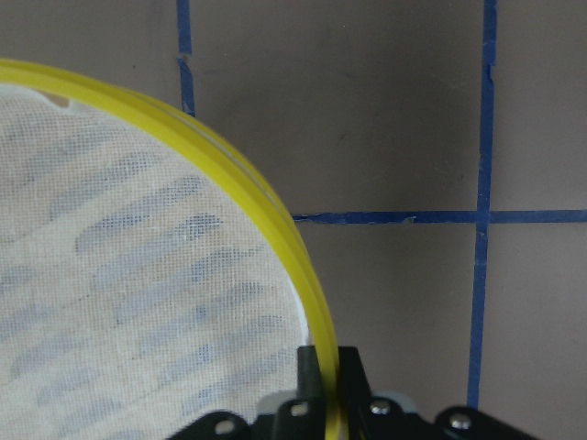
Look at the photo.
(1) Tell me if point (209, 342) is beyond 0.1 m from the camera.
Solution: Yes.
(2) Compare point (27, 405) with point (336, 321): which one is closer to the camera? Tell me briefly.
Solution: Depth-wise, of point (27, 405) and point (336, 321), the nearer is point (27, 405).
(3) Depth-wise, point (505, 15) or point (169, 291): which comes first? Answer in a sentence.
Solution: Looking at point (505, 15) and point (169, 291), what sits nearer the lens is point (169, 291).
(4) Depth to point (389, 224), please. Tell me briefly.
Solution: The camera's distance to point (389, 224) comes out to 0.35 m.
(5) Estimate the true distance between point (226, 152) and point (27, 405). Answer in a sentence.
Solution: Measured point to point, point (226, 152) and point (27, 405) are 0.15 m apart.
(6) Please tell me the depth of point (226, 152) as seen from the camera. Tell me briefly.
Solution: The camera's distance to point (226, 152) comes out to 0.14 m.
